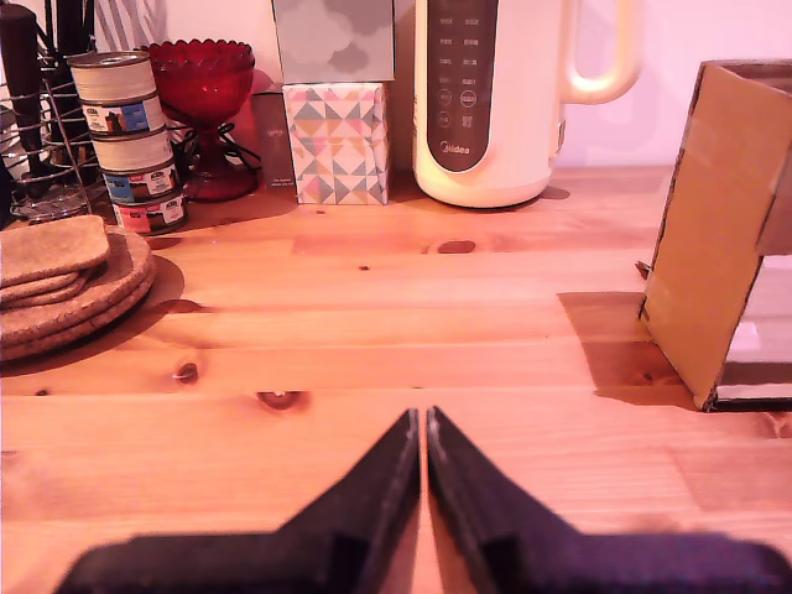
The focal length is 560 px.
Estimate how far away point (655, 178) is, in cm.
60.7
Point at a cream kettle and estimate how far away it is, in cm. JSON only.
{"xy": [496, 73], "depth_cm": 48.3}
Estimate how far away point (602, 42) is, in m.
0.594
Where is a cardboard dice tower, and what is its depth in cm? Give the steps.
Position in the image: (715, 309)
Edge pixels: (716, 62), (716, 408)
Size in the image = 408 - 62 = 346 px
True size: about 19.1 cm
Depth = focal length * true size / size in the image = 560 * 19.1 / 346 = 30.9 cm
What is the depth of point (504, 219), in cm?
53.4
